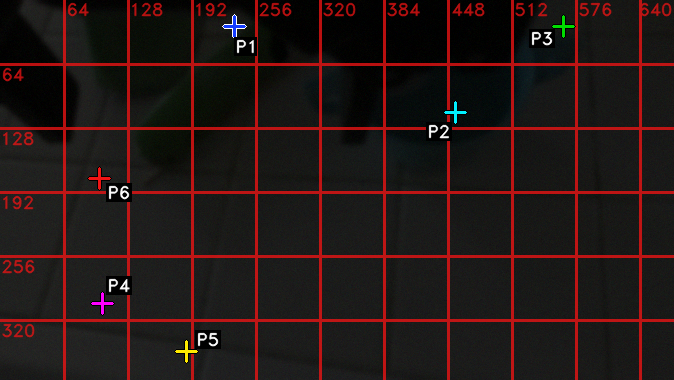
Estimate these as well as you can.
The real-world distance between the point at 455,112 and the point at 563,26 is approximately 3.7 inches.
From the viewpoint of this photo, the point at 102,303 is 12.0 inches away.
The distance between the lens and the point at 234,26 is 14.7 inches.
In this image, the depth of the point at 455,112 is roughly 12.4 inches.
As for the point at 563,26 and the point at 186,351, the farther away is the point at 563,26.
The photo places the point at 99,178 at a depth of 13.3 inches.
